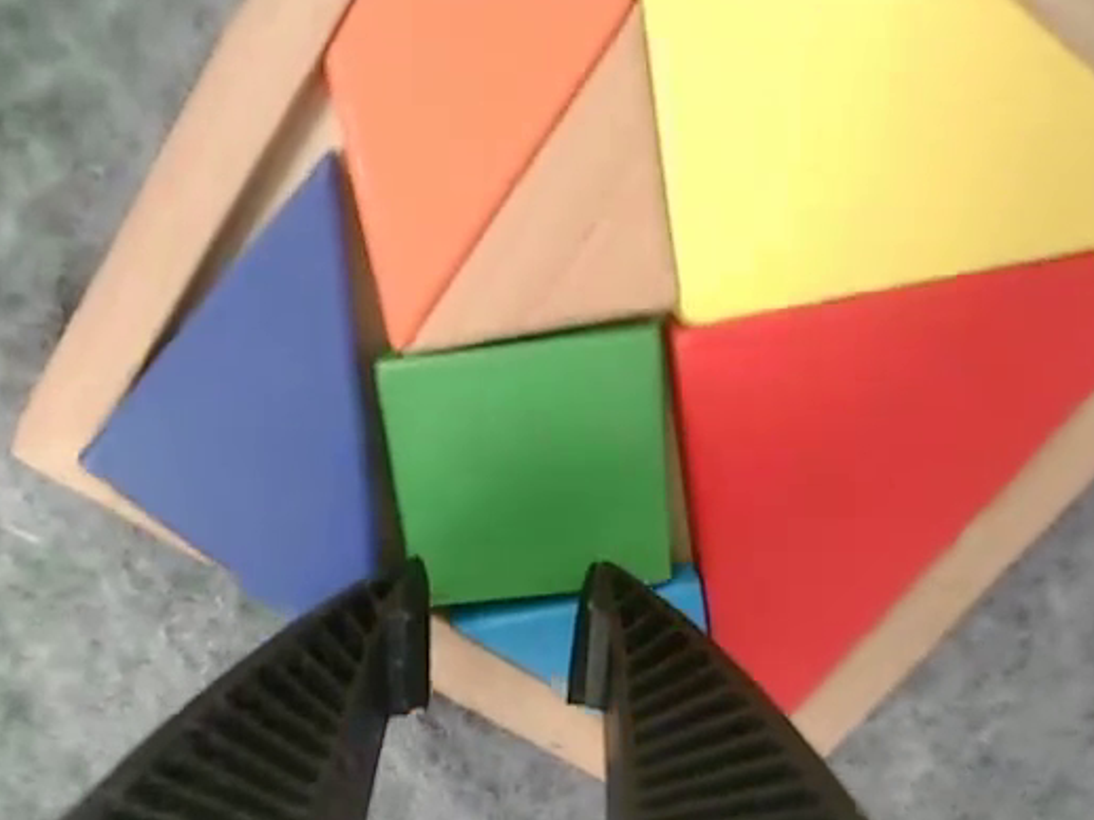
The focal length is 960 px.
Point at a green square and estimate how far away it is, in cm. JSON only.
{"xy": [529, 444], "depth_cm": 12.4}
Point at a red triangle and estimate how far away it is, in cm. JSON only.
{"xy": [852, 427], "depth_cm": 12.4}
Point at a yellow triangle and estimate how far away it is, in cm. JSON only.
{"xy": [875, 125], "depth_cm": 11.1}
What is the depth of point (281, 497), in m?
0.129
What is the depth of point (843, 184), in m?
0.113
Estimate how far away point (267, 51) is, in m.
0.110
